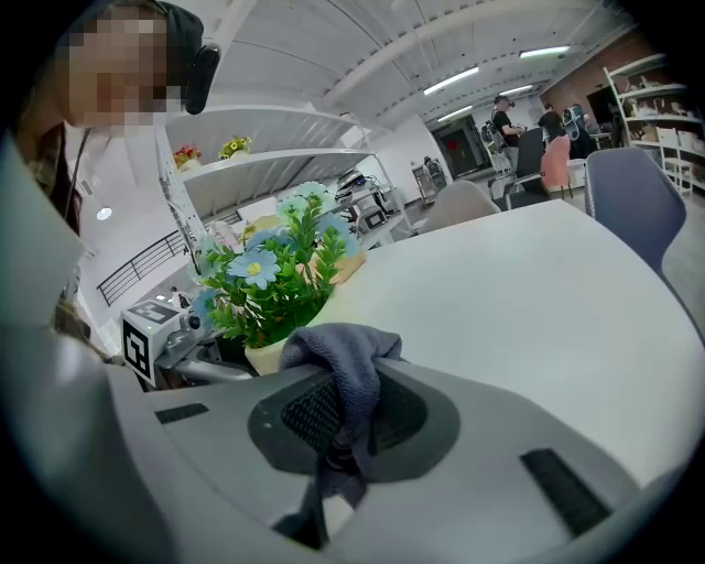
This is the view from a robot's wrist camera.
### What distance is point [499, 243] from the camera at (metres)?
approx. 0.211 metres

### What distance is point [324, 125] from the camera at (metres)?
approx. 1.312 metres

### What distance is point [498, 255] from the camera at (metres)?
approx. 0.195 metres

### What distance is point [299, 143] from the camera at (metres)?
approx. 1.448 metres

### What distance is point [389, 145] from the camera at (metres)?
approx. 4.345 metres

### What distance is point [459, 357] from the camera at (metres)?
approx. 0.119 metres

